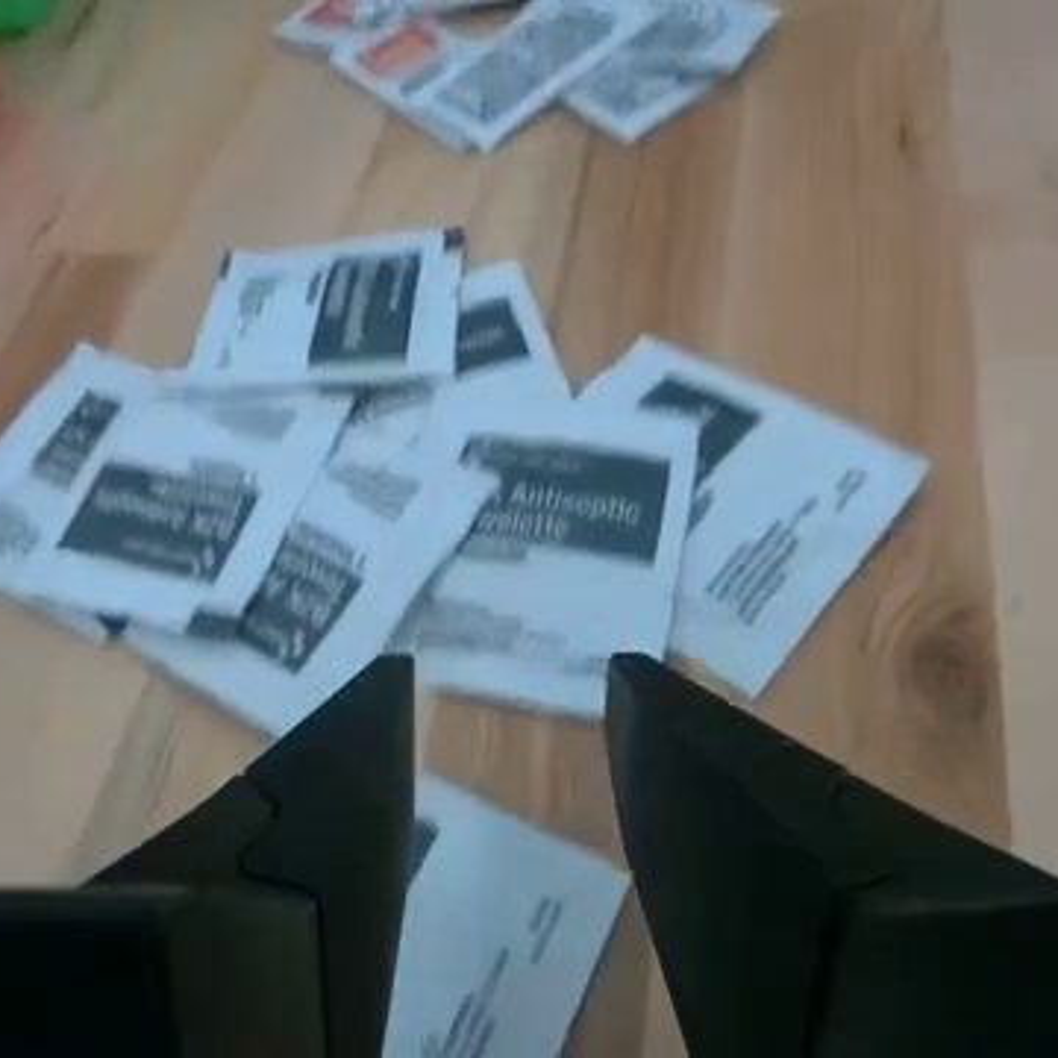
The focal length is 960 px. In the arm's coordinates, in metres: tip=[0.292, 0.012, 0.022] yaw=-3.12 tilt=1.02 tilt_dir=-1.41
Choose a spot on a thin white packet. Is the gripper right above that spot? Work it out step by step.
Thin white packet: pixel (551, 598)
Going straight down, the gripper lands at: (549, 794)
Error right in the picture ~ 0.003 m
Error up in the picture ~ 0.029 m
Picture right, in the arm's axes = (cos(yaw), sin(yaw)) = (cos(-3.12), sin(-3.12)) = (-1.000, -0.022)
Picture up, in the arm's axes = (-sin(yaw), cos(yaw)) = (0.022, -1.000)
Move = error right * picture right + error up * picture up = 0.003 * (-1.000, -0.022) + 0.029 * (0.022, -1.000) = (-0.002, -0.029) m
New position = tip + move = (0.292, 0.012) + (-0.002, -0.029) = (0.290, -0.017) m
Distance to move = sqrt((-0.002)**2 + (-0.029)**2) = 0.029 m
Lined up (within 0.02 m)? 0.029 >= 0.02, so no
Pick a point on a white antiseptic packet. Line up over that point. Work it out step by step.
White antiseptic packet: pixel (327, 312)
Going straight down, the gripper lands at: (549, 794)
Error right in the picture ~ -0.036 m
Error up in the picture ~ 0.099 m
Picture right, in the arm's axes = (cos(yaw), sin(yaw)) = (cos(-3.12), sin(-3.12)) = (-1.000, -0.022)
Picture up, in the arm's axes = (-sin(yaw), cos(yaw)) = (0.022, -1.000)
Move = error right * picture right + error up * picture up = -0.036 * (-1.000, -0.022) + 0.099 * (0.022, -1.000) = (0.038, -0.098) m
New position = tip + move = (0.292, 0.012) + (0.038, -0.098) = (0.330, -0.086) m
Distance to move = sqrt(0.038**2 + (-0.098)**2) = 0.105 m
Lined up before the move (within 0.02 m)? 0.105 >= 0.02, so no
